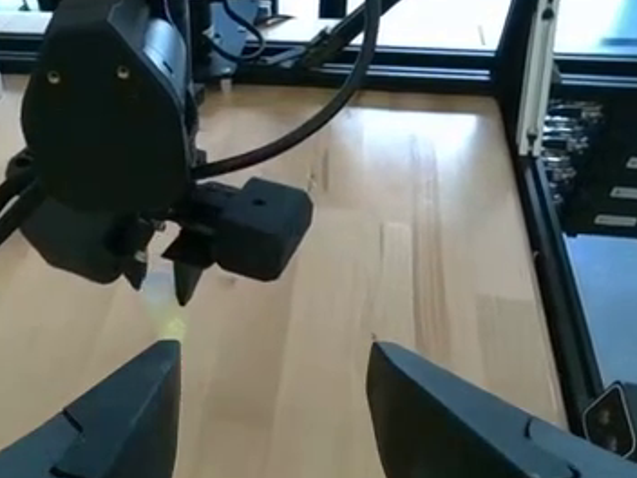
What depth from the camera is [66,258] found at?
0.882 ft

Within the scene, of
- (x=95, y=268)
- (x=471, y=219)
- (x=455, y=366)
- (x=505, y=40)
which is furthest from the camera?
(x=505, y=40)

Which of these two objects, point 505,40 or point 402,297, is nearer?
point 402,297

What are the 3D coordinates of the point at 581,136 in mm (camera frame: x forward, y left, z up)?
(714, -287, 112)

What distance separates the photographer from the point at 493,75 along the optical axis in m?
0.70

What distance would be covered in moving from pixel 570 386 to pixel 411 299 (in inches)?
4.87

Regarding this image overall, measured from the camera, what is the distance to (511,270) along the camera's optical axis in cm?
51.0

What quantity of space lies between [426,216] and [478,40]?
1.091 feet

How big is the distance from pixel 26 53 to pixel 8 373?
0.51 meters

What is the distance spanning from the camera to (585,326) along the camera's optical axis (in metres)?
0.47

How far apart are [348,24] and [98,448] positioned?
2.115 feet

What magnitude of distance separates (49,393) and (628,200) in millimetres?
683

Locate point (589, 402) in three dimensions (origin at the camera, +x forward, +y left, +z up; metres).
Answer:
(0.418, -0.178, -0.110)

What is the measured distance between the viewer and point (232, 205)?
309mm

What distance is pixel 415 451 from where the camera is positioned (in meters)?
0.09

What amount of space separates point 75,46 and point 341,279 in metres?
0.33

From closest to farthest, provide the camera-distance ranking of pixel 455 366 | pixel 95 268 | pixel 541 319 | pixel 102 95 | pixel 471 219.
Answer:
pixel 102 95, pixel 95 268, pixel 455 366, pixel 541 319, pixel 471 219

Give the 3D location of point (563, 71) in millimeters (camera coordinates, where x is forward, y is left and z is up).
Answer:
(700, -262, 181)

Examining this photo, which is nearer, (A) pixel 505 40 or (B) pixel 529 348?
(B) pixel 529 348

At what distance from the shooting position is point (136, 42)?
200mm

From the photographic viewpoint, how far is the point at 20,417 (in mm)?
373

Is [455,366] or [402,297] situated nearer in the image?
[455,366]

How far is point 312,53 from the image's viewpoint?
67.8 cm
